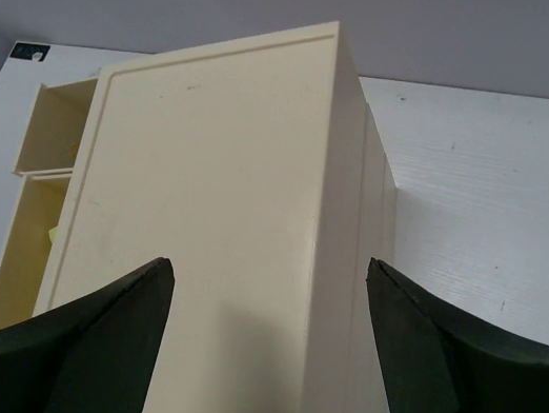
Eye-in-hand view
Along the camera's viewing axis, the spot at pixel 218,80 is 9.6 inches out.
Between the spot at pixel 492,279 and the spot at pixel 320,292, the lens is nearest to the spot at pixel 320,292.
The spot at pixel 46,195 is at a depth of 11.8 inches.
Between the spot at pixel 6,169 and the spot at pixel 543,286, the one that lies farther from the camera is the spot at pixel 6,169.
Measured from the camera, the spot at pixel 529,350 is 2.7 inches away.
distance from the spot at pixel 492,279 to the spot at pixel 46,195 is roughly 14.7 inches
The spot at pixel 6,169 lies at a distance from the spot at pixel 543,286 of about 30.9 inches.
